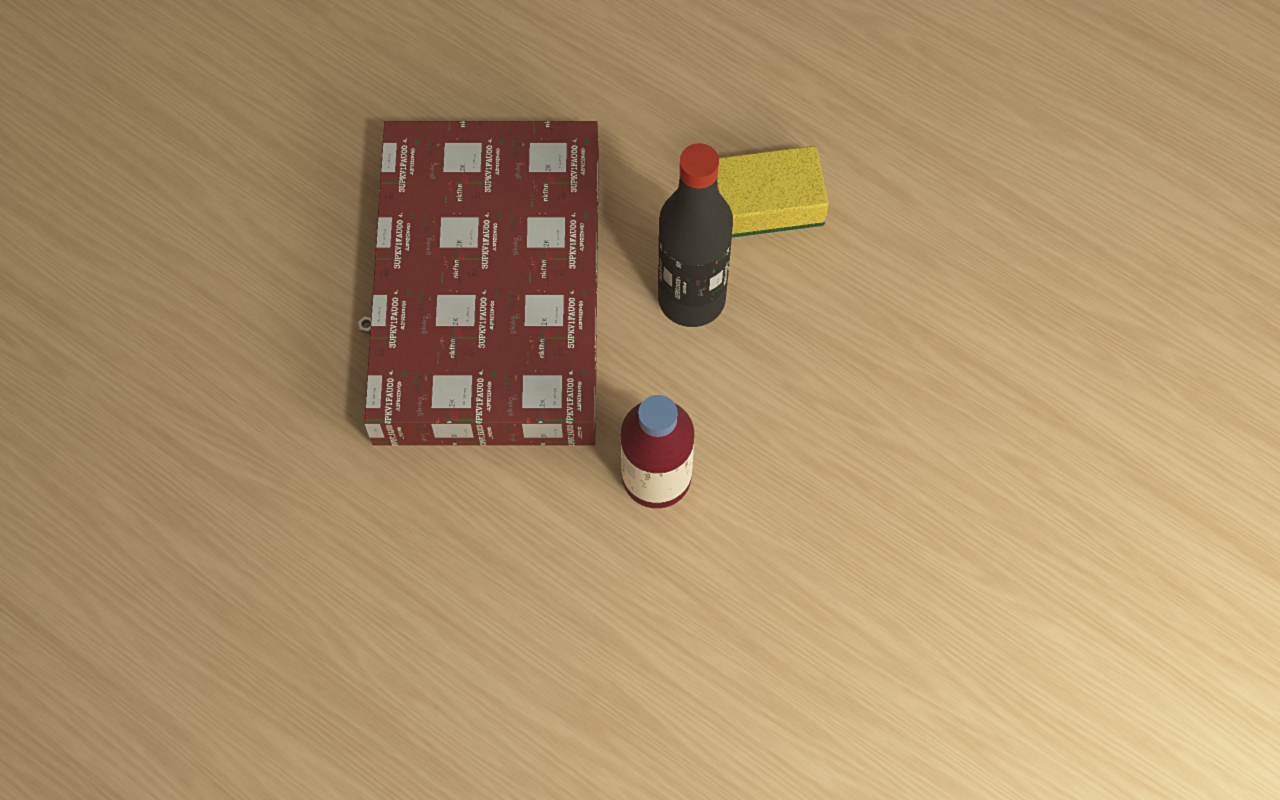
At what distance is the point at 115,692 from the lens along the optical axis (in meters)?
1.465

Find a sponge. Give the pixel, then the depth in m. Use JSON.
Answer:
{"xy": [774, 190], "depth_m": 1.603}

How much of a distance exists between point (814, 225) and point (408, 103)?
15.40 inches

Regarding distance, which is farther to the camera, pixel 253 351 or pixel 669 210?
pixel 253 351

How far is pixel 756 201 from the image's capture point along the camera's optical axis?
1.599 m

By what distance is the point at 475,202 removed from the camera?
1586 millimetres

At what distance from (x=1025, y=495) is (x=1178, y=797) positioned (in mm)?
271

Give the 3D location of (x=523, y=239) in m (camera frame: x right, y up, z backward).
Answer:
(-0.100, 0.138, -1.571)

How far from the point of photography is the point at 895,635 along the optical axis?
148.3cm

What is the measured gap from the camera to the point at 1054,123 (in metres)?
1.676

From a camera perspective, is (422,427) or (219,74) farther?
(219,74)

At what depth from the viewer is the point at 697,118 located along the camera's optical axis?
1678 mm

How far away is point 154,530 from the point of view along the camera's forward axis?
152.0 cm

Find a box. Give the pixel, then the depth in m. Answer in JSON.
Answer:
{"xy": [485, 284], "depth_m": 1.554}

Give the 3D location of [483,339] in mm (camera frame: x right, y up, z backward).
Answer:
(-131, 51, -1533)

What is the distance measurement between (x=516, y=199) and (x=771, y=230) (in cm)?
22.9

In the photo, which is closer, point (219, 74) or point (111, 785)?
point (111, 785)

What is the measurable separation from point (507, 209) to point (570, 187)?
5.8 centimetres

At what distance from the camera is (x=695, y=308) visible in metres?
1.560
